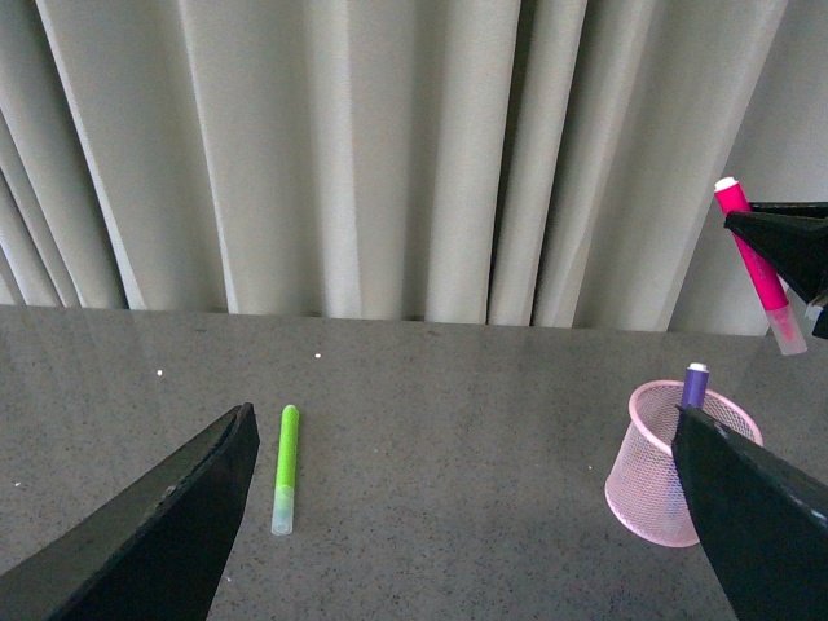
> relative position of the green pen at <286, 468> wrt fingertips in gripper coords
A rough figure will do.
0.12m left, 0.26m down and 0.23m forward.
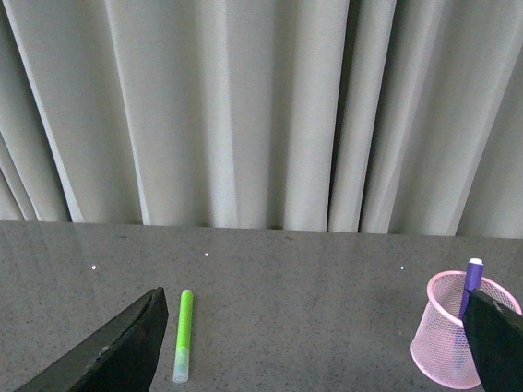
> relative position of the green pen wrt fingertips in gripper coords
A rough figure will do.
0.12m left, 0.26m down and 0.26m forward.
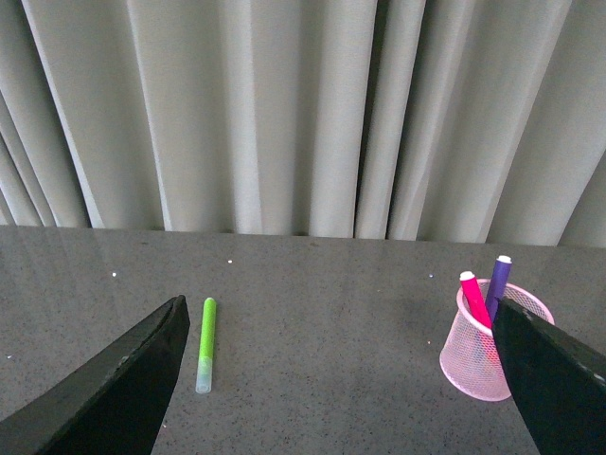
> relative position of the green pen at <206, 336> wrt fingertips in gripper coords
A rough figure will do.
0.12m left, 0.26m down and 0.24m forward.
